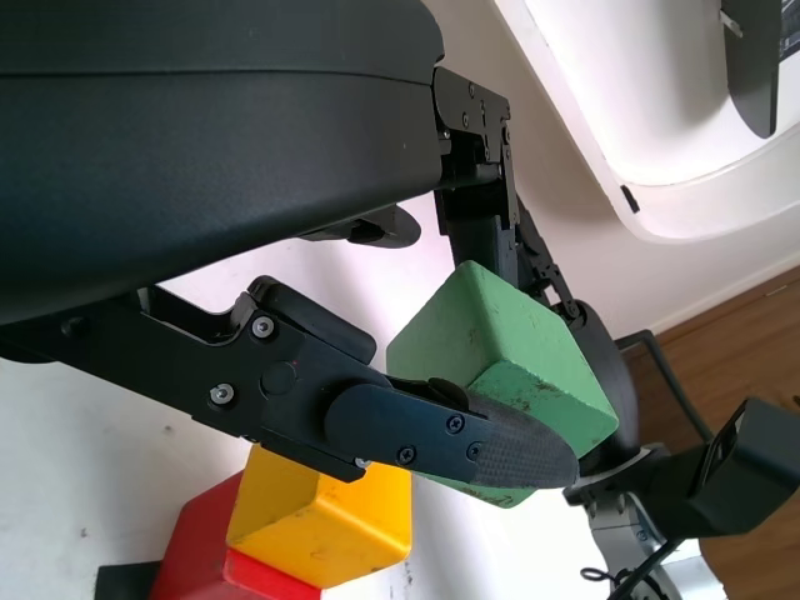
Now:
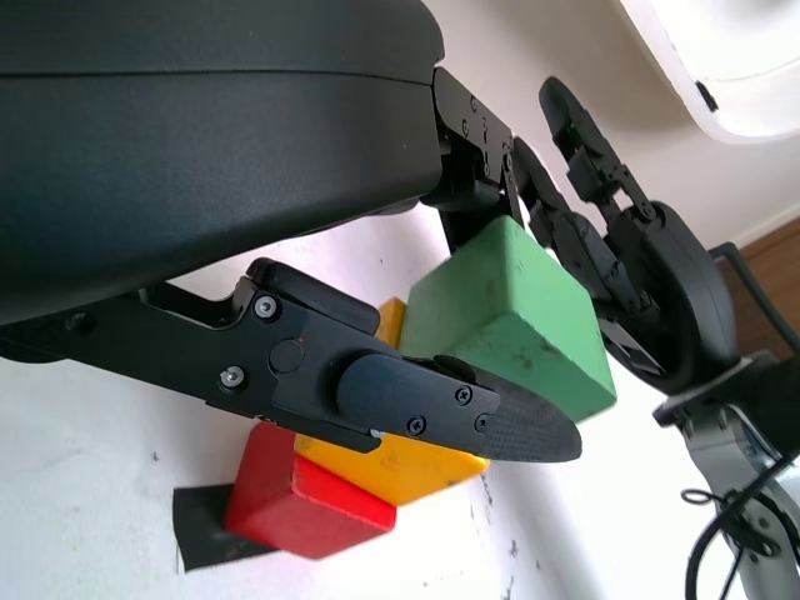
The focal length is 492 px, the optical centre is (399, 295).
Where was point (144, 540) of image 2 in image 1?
out of view
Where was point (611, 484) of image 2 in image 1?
[525, 564]
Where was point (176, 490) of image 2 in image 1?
[101, 568]
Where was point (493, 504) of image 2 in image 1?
[412, 583]
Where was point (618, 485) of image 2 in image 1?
[531, 565]
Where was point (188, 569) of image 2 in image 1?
out of view
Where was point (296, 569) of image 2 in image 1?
out of view
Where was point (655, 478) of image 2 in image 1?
[567, 558]
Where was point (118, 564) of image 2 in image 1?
out of view
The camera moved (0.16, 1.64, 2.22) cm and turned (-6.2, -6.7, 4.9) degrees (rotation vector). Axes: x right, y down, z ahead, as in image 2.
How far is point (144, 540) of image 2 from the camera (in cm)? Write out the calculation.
Same point in image 1: out of view, so can't triangulate
Estimated depth ≈ 15.2 cm
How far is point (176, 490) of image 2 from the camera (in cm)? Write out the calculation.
Same point in image 1: (101, 568)
Lens distortion: small
With the camera's turn undone = (101, 568) rotated by (6.2, 6.7, -4.9) degrees = (207, 508)
Shift in x = 207 − 176 = 31 px
Pixels from centre = 207 − 399 = -192 px
Depth = (focal length × move right − pixels from centre × move ahead) ÷ shift = (492 × 0.16 − (-192) × 2.22) ÷ 31 = (78.72 − (-426.24)) ÷ 31 = 504.96 ÷ 31 = 16.3 cm
